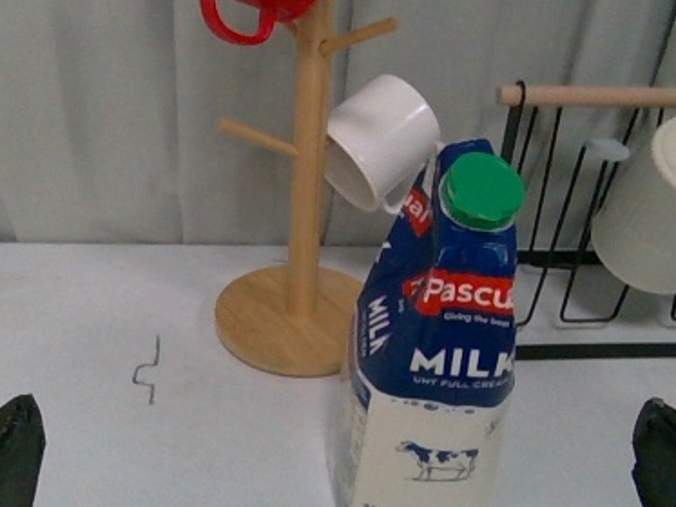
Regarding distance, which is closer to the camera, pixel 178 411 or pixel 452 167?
pixel 452 167

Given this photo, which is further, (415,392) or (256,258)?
(256,258)

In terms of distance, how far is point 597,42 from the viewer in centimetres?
54.9

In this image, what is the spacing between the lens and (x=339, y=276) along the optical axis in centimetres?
58.3

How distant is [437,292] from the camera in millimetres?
301

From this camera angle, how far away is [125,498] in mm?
397

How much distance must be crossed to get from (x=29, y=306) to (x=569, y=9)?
459 mm

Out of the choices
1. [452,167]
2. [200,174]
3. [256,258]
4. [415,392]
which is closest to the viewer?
[452,167]

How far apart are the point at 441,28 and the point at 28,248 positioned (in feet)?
1.265

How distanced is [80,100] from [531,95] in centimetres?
32.1

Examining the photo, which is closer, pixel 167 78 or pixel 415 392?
pixel 415 392

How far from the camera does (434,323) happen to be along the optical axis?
1.003ft

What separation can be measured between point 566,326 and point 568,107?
0.533 ft

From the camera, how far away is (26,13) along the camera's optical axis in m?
0.475

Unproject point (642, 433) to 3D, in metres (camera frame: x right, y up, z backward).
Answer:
(0.041, -0.025, -0.104)

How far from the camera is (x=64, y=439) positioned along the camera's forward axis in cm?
43.0

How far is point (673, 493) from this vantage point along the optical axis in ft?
0.315

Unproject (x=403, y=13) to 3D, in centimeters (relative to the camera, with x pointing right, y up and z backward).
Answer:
(4.4, 16.6, -50.8)

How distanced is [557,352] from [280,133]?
259mm

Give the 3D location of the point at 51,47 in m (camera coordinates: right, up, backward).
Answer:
(-0.203, 0.146, -0.493)

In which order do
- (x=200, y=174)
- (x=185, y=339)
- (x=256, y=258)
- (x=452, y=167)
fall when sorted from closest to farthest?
(x=452, y=167) → (x=185, y=339) → (x=200, y=174) → (x=256, y=258)

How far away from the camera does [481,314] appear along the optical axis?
30.4 centimetres

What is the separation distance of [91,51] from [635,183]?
37.7 centimetres
